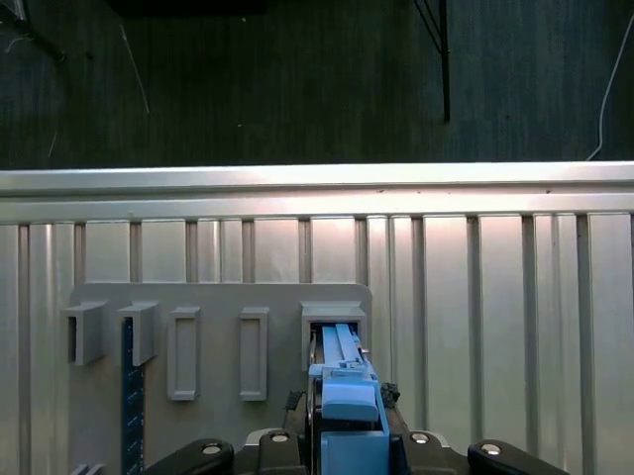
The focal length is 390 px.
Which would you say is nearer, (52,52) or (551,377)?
(551,377)

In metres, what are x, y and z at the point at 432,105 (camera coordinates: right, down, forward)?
(0.328, -0.390, 1.112)

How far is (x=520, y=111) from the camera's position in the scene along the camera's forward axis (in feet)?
3.68

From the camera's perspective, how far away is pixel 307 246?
0.910 ft

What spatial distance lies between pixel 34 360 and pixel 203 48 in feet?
3.45

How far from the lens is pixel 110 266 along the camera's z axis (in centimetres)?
27.2

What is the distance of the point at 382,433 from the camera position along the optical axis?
115 millimetres

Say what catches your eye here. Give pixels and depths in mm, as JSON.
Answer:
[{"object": "slatted metal table", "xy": [495, 296], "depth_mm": 277}, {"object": "blue memory stick", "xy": [127, 396], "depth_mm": 243}, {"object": "grey holder block", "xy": [218, 296], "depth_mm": 265}]

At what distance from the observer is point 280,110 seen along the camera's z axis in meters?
1.10

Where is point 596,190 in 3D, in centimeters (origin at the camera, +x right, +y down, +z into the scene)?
(20.2, -3.7, 28.1)

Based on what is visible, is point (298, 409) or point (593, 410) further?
point (593, 410)

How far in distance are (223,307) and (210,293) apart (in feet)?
0.04

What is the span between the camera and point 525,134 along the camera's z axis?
1.12 m

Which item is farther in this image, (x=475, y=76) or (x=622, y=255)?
(x=475, y=76)

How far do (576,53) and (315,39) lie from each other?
0.76 m

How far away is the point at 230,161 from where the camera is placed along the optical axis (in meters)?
1.10

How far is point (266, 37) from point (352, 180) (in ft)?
3.29

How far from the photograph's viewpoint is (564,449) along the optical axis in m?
0.28
